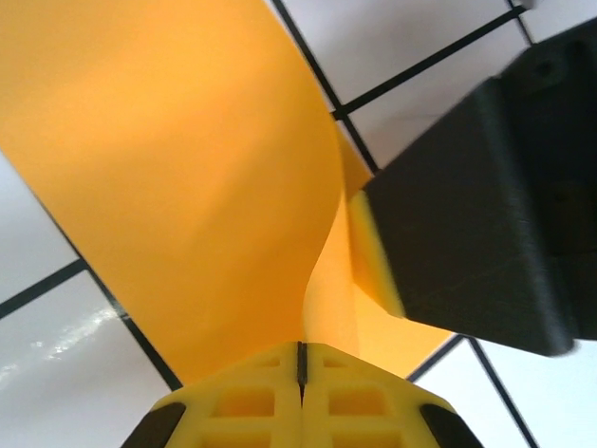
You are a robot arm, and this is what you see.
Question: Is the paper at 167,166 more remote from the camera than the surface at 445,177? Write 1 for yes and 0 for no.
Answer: 1

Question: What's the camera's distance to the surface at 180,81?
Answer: 4.9 in

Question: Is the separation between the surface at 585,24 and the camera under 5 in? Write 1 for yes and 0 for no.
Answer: 1

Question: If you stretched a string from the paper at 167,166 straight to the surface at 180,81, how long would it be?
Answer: 1.2 in

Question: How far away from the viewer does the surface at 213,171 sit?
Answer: 5.0 in

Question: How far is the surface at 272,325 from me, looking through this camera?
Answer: 5.1 in

